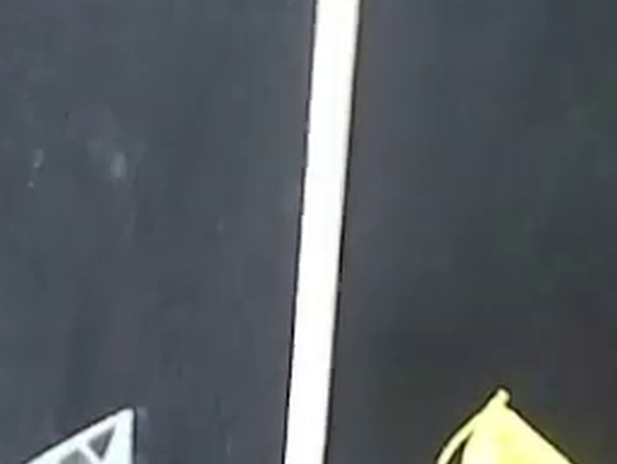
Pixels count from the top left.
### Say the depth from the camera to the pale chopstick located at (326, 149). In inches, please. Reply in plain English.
The depth is 6.7 in.

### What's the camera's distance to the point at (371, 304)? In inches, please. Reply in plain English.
6.7 in or so.

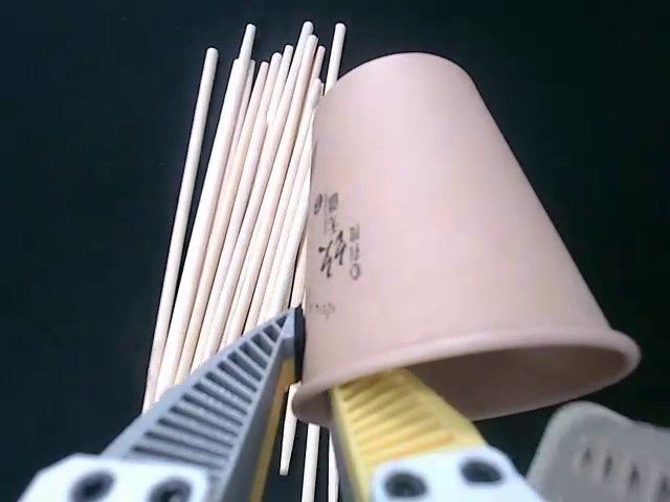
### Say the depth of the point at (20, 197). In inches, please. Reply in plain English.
The depth is 10.1 in.

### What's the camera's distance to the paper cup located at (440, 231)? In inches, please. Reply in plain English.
4.0 in or so.

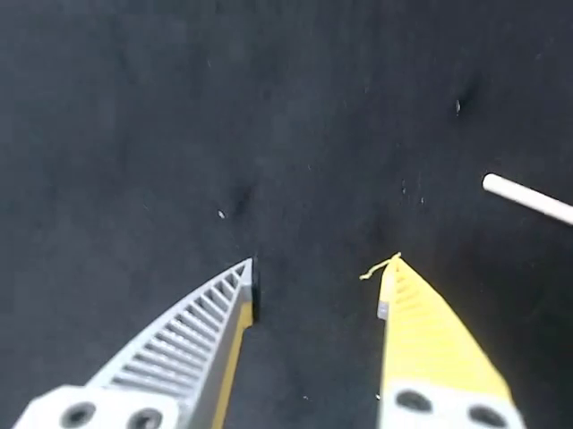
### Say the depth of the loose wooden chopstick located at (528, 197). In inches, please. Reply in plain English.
The depth is 6.4 in.

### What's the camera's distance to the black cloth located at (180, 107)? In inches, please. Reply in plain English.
7.8 in or so.

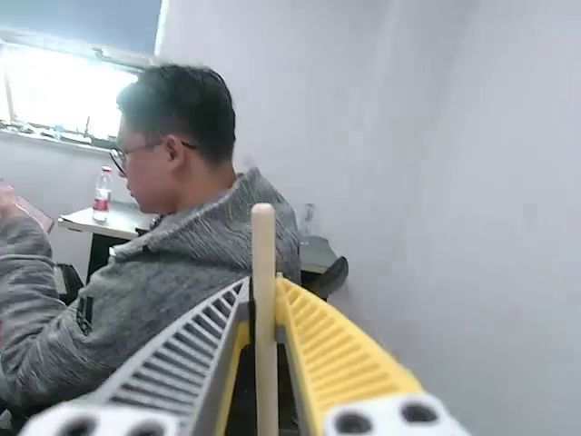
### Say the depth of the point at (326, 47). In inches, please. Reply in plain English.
The depth is 66.7 in.

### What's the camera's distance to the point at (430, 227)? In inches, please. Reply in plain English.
54.1 in or so.

